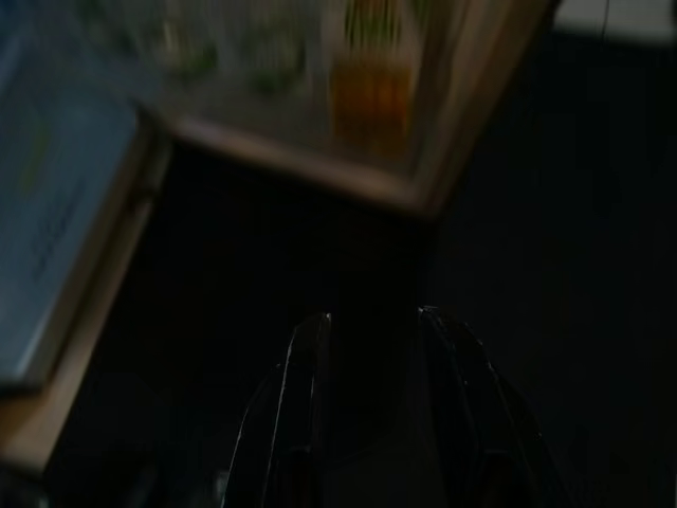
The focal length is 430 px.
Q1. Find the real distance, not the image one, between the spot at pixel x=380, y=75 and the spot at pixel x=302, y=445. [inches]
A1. ~12.5 inches

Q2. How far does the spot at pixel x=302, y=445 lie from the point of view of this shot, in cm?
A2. ~6.8 centimetres

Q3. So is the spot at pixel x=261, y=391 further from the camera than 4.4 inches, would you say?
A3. no

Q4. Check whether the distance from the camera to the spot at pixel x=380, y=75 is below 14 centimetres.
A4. no

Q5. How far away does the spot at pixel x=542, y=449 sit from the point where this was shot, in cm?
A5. ~6.9 centimetres

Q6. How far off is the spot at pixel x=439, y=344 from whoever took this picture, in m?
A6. ~0.094 metres

